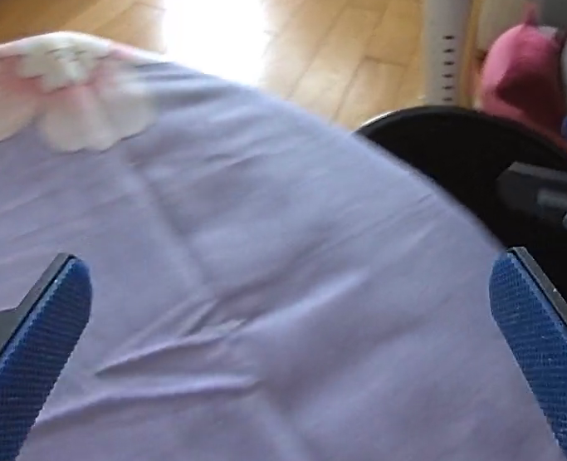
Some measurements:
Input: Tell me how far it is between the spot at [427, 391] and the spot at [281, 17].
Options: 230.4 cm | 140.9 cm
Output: 140.9 cm
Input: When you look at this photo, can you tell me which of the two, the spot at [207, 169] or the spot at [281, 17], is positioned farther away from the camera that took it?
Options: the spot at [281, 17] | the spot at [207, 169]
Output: the spot at [281, 17]
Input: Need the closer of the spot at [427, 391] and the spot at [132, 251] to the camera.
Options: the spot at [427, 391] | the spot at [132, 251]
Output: the spot at [427, 391]
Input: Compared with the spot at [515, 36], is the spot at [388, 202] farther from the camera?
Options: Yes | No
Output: No
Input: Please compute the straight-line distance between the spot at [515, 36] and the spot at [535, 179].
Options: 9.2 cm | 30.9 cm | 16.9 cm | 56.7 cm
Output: 56.7 cm
